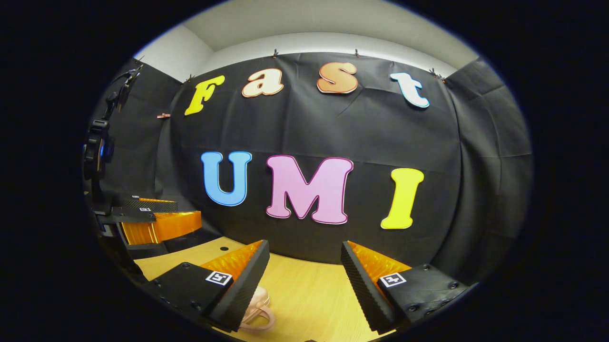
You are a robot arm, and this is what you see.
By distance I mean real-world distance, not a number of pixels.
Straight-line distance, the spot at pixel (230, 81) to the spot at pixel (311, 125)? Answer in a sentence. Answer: The distance is about 64.7cm.
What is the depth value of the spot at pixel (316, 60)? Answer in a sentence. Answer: The spot at pixel (316, 60) sits about 60.7cm away.
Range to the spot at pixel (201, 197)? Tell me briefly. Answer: Roughly 73.2cm from the viewpoint.
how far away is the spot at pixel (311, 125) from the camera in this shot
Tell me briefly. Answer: About 61.0cm from the camera.
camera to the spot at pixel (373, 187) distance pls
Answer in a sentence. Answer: That's 57.0cm.
